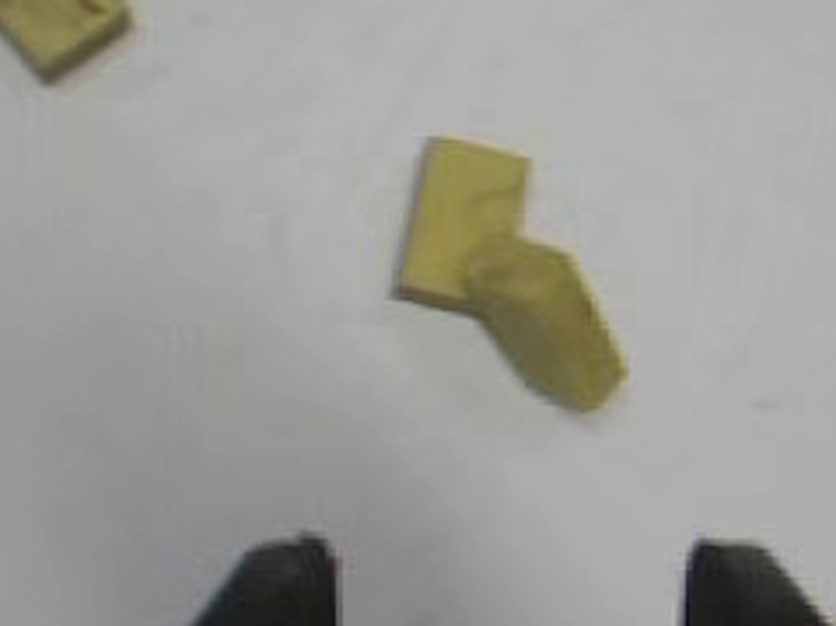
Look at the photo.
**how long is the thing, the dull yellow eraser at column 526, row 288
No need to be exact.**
4 centimeters

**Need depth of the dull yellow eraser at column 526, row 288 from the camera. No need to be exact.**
31 centimeters

